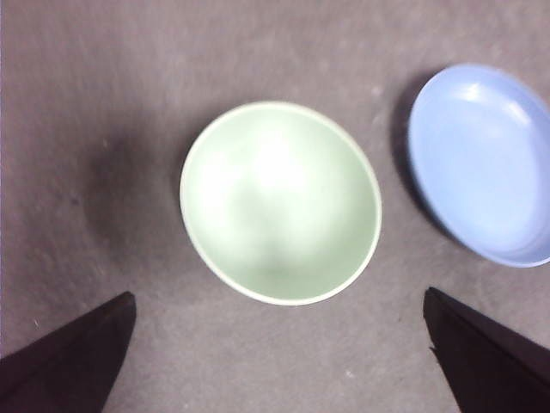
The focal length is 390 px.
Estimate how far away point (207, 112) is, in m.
0.312
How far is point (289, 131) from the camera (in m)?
0.289
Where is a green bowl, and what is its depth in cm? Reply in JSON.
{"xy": [281, 204], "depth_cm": 30.9}
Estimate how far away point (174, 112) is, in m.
0.303
